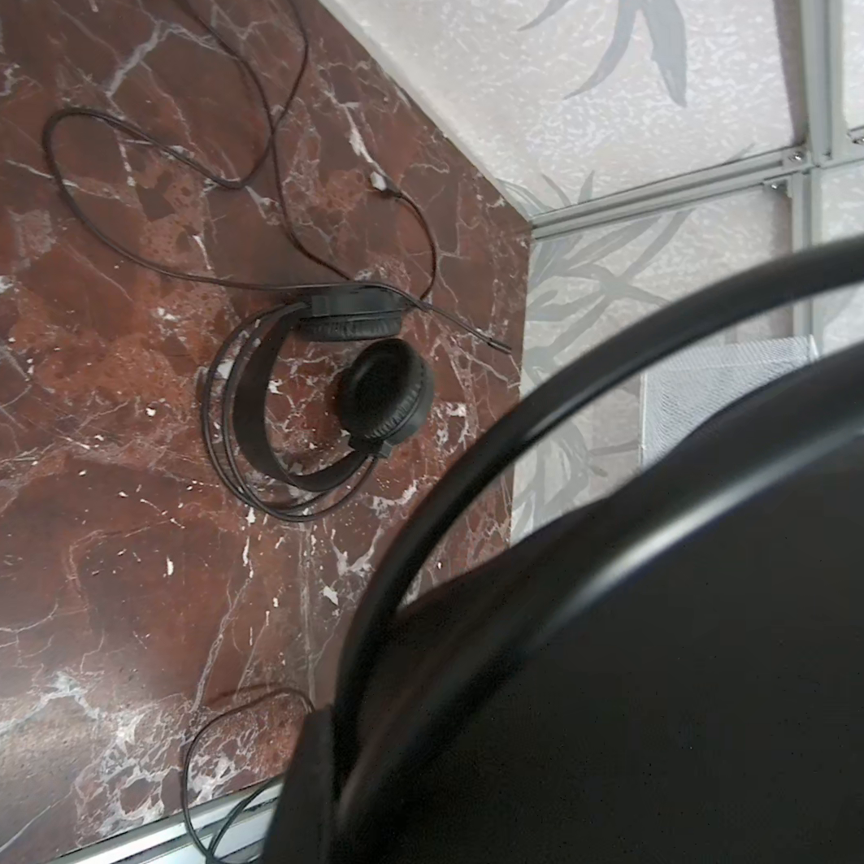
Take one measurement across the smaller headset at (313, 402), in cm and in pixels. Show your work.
Real size: about 21.2 cm
Edge pixels: (209, 456), (415, 350)
Apparent size = sqrt((415 - 209)^2 + (456 - 350)^2) = 232 px
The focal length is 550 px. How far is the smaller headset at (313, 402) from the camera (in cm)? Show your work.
Depth = focal length * real size / apparent size = 550 * 21.2 / 232 = 50.3 cm
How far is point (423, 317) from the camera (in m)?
0.69
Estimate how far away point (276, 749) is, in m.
0.51
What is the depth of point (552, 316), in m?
0.95
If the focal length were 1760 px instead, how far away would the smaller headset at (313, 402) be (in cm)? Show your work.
Depth = focal length * real size / apparent size = 1760 * 21.2 / 232 = 160.8 cm
